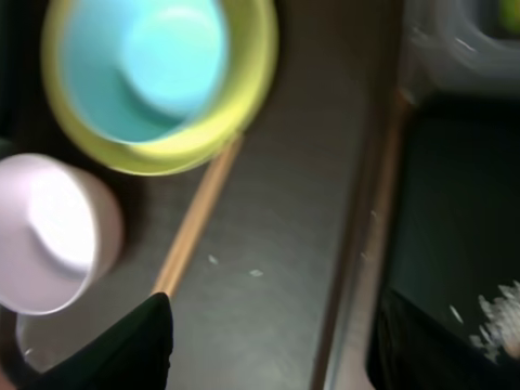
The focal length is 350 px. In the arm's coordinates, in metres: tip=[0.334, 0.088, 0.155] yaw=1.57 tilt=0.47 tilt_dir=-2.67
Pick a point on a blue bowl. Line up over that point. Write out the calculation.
Blue bowl: pixel (145, 47)
Where the gripper would land: (320, 238)
Error right in the picture: about -0.136 m
Error up in the picture: about 0.146 m
Picture right, in the arm's axes = (cos(yaw), sin(yaw)) = (cos(1.57), sin(1.57)) = (0.001, 1.000)
Picture up, in the arm's axes = (-sin(yaw), cos(yaw)) = (-1.000, 0.001)
Move = error right * picture right + error up * picture up = -0.136 * (0.001, 1.000) + 0.146 * (-1.000, 0.001) = (-0.146, -0.136) m
New position = tip + move = (0.334, 0.088) + (-0.146, -0.136) = (0.188, -0.048) m
Length of the move = sqrt((-0.146)^2 + (-0.136)^2) = 0.200 m
Lined up before the move (within 0.02 m)? 0.200 >= 0.02, so no
